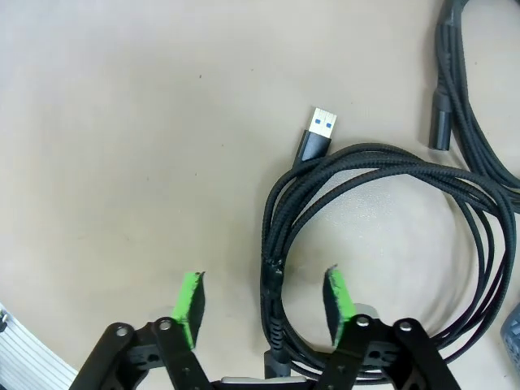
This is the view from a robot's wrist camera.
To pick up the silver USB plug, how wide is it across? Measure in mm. ~11 mm.
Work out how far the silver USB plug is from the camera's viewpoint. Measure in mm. ~141 mm.
